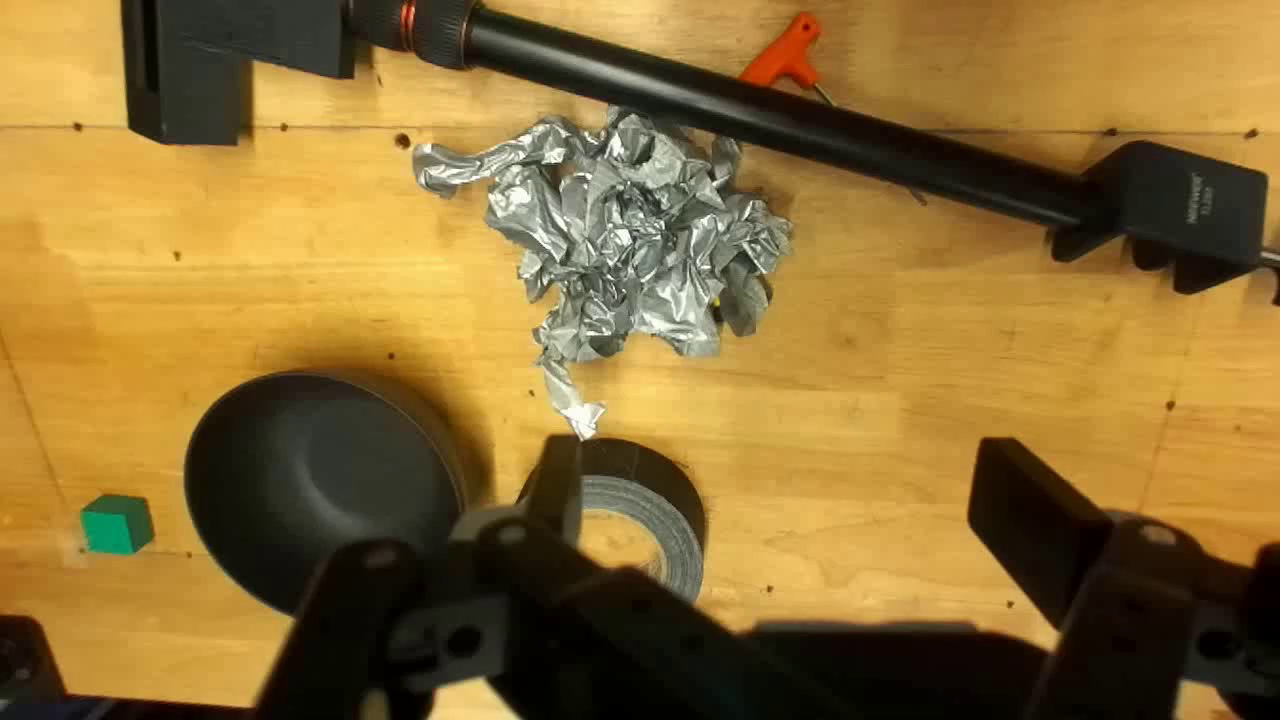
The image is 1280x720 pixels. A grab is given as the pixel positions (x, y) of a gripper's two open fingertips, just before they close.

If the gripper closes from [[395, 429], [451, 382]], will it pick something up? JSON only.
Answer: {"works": true}

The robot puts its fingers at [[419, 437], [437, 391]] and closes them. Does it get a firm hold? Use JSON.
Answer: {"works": true}

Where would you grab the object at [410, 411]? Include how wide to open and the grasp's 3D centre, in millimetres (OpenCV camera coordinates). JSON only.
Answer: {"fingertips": [[399, 431], [444, 380]], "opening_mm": 48, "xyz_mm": [-134, 25, 445]}

